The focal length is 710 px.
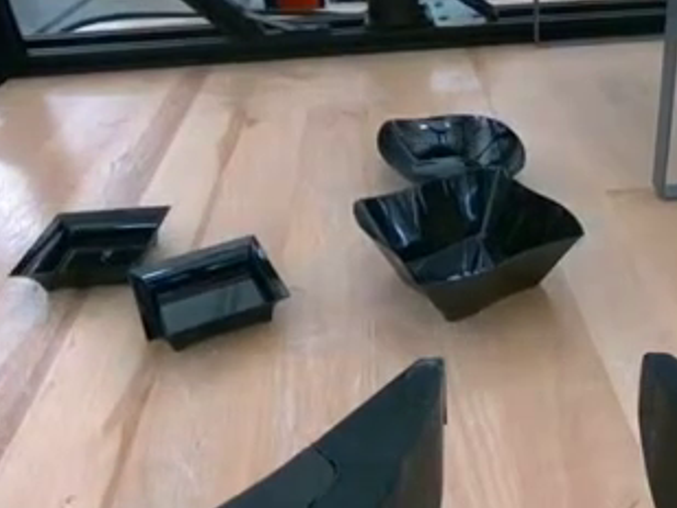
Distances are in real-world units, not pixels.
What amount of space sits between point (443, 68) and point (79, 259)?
36.7cm

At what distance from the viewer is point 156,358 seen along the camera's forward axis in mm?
328

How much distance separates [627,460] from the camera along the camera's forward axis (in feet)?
0.788

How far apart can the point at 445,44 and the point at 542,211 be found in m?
0.380

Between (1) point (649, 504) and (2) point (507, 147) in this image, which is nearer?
(1) point (649, 504)

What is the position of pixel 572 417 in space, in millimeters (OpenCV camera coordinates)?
(90, 63, 262)

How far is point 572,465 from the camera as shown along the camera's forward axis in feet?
0.799

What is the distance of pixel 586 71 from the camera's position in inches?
23.03

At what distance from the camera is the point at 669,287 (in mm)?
320

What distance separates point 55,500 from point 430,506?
21.7cm

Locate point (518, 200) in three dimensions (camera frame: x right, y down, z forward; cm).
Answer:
(9.1, -2.7, 35.0)

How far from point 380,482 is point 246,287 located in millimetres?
288

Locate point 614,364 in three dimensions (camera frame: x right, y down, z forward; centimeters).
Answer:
(11.6, 4.7, 28.3)

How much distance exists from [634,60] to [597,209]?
277 mm

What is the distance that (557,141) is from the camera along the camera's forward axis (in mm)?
472

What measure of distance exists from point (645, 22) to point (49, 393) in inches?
23.56

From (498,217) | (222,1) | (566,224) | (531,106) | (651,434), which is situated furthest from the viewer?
(222,1)

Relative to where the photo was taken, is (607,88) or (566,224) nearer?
(566,224)

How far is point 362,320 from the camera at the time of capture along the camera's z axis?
0.332 meters

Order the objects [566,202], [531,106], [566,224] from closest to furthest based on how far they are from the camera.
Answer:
[566,224] → [566,202] → [531,106]

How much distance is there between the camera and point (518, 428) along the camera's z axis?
0.861ft

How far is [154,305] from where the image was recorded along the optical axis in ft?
1.120

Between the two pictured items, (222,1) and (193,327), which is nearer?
(193,327)
